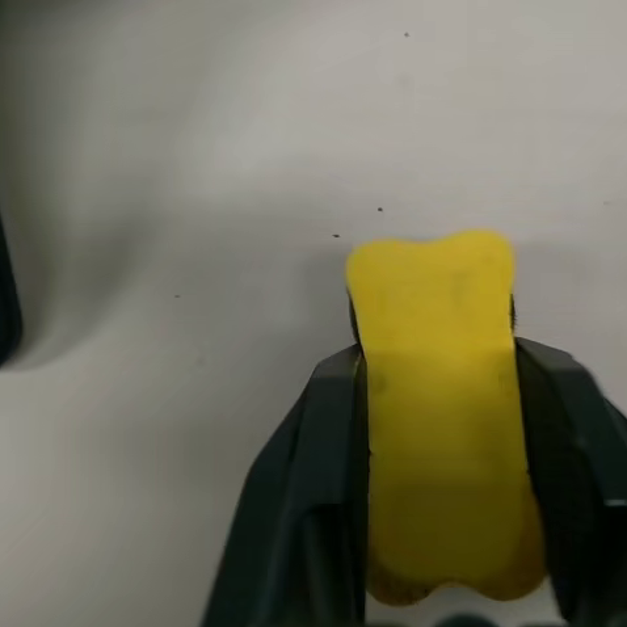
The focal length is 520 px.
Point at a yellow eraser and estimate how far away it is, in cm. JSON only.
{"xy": [453, 510], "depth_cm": 8.2}
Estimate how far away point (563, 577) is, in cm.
7.0
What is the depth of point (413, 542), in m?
0.081
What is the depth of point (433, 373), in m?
0.091
